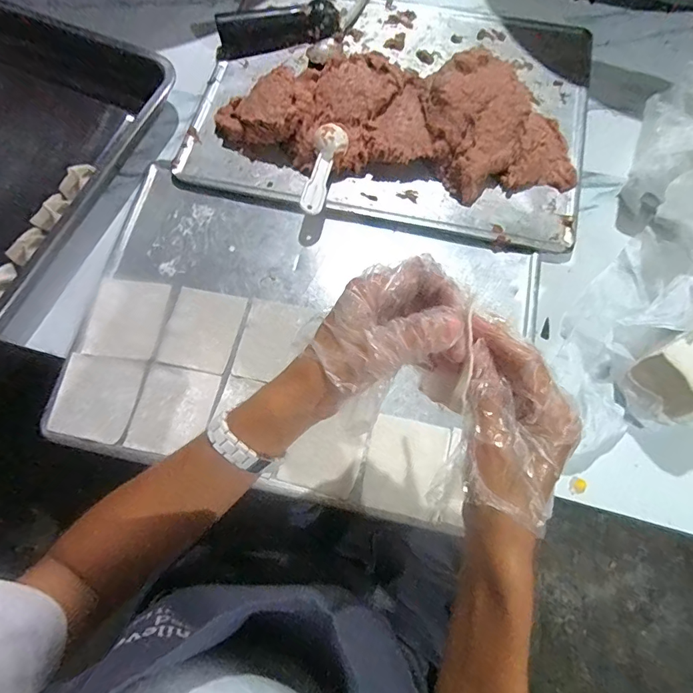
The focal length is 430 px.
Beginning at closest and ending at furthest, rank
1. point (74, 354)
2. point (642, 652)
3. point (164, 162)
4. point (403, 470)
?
point (403, 470) → point (74, 354) → point (164, 162) → point (642, 652)

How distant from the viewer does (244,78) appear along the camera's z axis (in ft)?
1.81

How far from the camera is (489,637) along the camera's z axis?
0.834 feet

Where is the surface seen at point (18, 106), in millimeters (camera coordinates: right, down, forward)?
(-414, -302, 545)

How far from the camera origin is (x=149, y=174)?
514 mm

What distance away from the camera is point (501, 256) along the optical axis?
0.47 m

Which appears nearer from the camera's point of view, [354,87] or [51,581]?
[51,581]

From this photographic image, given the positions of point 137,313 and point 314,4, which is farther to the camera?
point 314,4

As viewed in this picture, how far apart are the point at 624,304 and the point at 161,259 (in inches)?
19.25

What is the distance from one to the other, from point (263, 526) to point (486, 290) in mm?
356

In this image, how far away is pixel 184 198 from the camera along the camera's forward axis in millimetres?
504

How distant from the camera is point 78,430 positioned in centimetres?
42.1

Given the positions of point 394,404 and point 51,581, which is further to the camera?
point 394,404

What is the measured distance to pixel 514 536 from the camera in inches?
9.29

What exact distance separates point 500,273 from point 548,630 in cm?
91.7

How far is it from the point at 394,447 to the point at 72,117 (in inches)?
21.59

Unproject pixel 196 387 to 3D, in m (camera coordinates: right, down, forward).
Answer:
(-0.151, 0.041, 0.435)

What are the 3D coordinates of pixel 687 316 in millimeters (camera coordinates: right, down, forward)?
(289, -26, 367)

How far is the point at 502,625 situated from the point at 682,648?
1049mm

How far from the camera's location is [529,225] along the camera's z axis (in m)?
0.47

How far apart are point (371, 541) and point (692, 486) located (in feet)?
1.02

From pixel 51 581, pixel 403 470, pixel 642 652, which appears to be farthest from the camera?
pixel 642 652

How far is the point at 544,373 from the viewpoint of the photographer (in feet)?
0.79
